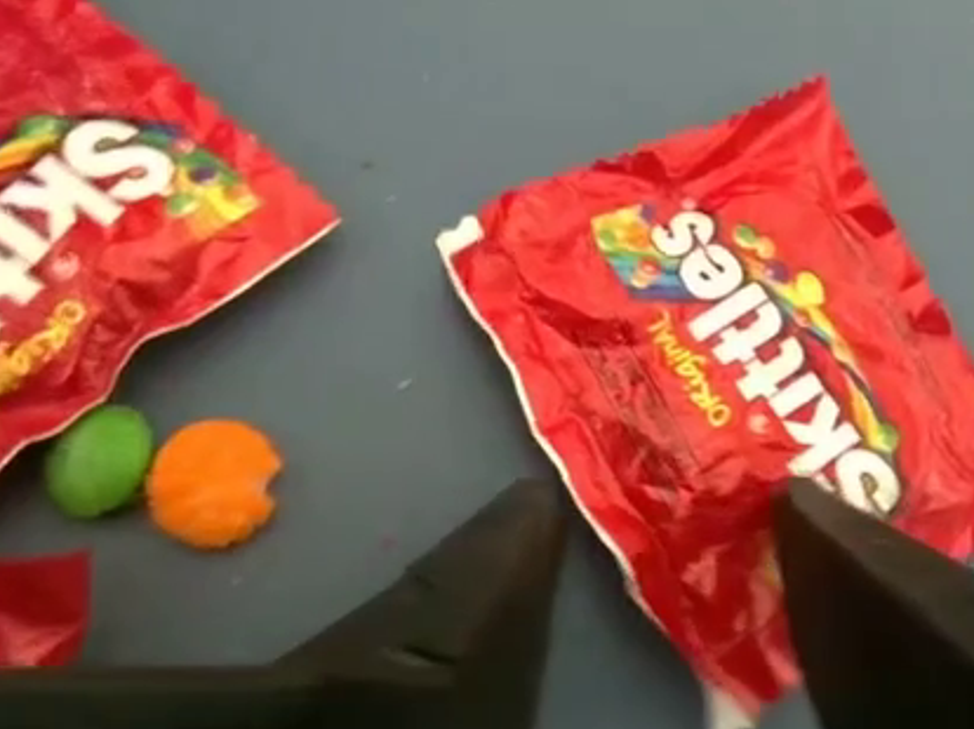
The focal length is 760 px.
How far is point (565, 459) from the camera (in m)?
0.095
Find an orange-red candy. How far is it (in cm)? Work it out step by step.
Position in the image: (217, 464)
Edge pixels: (185, 542), (244, 424)
Size in pixels = √((244 - 185)² + (542 - 424)²) = 132 px
True size ≈ 1.5 cm
Distance from the camera = focal length · true size / size in pixels = 760 · 1.5 / 132 = 8.6 cm
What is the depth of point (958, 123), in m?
0.141
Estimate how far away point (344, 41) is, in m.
0.114
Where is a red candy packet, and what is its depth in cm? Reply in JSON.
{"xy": [697, 295], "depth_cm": 10.2}
